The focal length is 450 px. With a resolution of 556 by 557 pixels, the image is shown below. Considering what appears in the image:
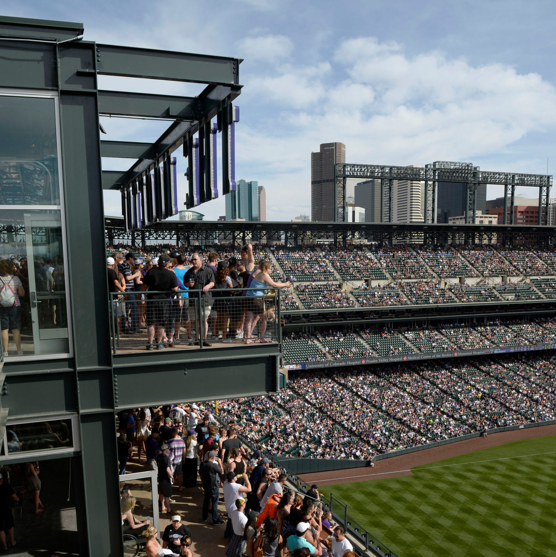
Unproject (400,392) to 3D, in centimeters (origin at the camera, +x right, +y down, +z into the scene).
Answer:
(838, 781, 3086)

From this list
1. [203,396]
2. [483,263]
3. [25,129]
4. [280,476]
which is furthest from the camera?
[483,263]

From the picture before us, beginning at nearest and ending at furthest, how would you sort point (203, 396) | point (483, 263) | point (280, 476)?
point (203, 396)
point (280, 476)
point (483, 263)

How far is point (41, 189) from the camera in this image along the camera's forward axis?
482 centimetres

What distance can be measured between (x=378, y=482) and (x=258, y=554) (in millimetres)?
19207

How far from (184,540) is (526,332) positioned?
132 feet

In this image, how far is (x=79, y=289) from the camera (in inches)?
195

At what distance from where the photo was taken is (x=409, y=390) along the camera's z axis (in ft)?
103

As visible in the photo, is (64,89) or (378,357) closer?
(64,89)

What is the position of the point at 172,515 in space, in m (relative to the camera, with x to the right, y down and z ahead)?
(-1.72, 3.87, 7.37)

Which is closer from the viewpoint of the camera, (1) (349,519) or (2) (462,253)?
(1) (349,519)

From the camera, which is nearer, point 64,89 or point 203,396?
point 64,89

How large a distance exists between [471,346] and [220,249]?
2198 cm

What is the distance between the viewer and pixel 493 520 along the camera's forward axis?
63.3 ft

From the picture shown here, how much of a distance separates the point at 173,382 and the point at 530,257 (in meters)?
49.8

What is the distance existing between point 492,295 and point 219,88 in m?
38.5

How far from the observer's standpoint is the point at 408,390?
103 ft

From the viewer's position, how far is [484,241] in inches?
1949

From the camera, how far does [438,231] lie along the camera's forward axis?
1836 inches

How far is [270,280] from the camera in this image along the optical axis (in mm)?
6527

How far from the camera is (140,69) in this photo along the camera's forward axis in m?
5.52

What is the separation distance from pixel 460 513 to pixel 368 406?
9.46 m

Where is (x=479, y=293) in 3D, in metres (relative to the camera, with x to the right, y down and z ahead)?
(17.42, 1.29, 38.97)
